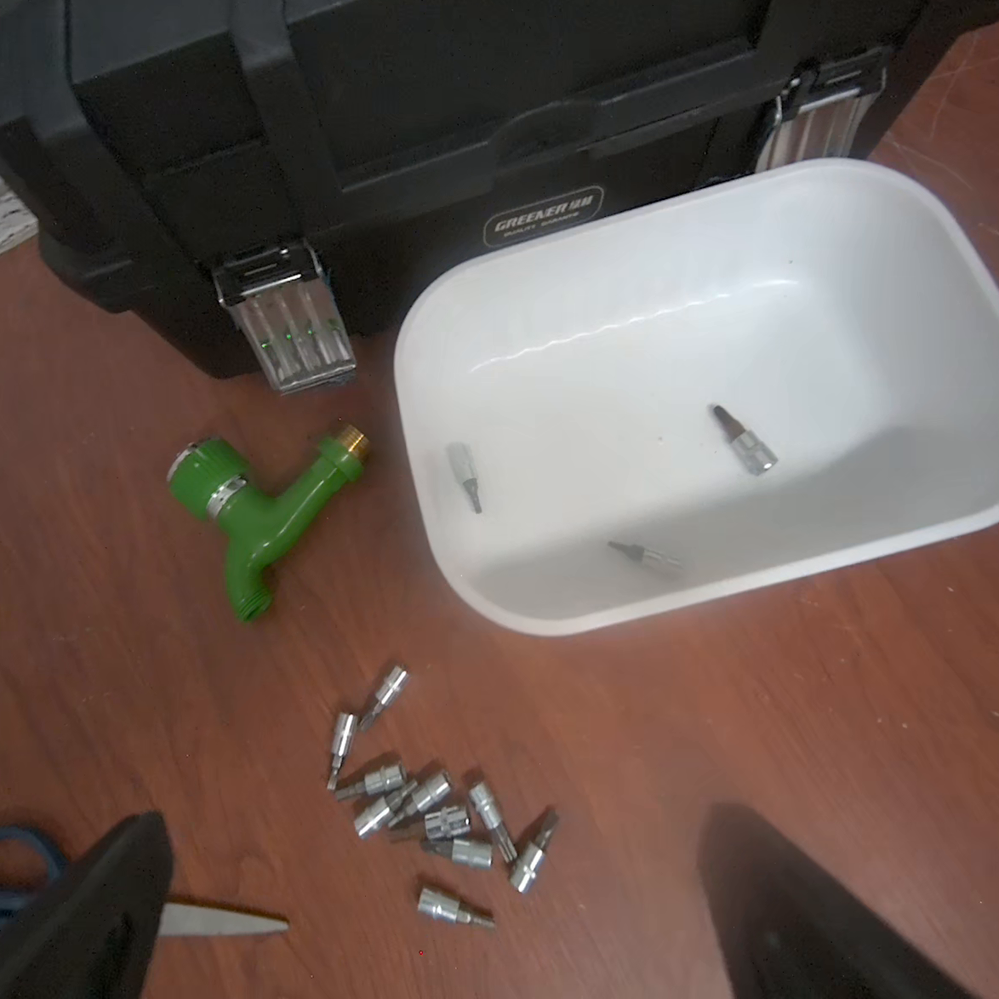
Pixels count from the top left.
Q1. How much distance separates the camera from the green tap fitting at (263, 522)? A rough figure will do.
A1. About 12 inches.

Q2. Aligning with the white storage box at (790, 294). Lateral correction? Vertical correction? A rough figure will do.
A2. 7 inches to the right, 2 inches up.

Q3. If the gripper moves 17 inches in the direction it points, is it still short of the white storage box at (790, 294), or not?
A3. No.

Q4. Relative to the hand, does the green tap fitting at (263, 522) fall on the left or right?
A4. Left.

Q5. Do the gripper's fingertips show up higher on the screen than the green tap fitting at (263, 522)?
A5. No.

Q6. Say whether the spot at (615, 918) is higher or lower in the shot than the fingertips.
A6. Lower.

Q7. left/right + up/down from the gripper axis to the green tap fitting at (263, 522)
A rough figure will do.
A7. 4 inches to the left, 2 inches down.

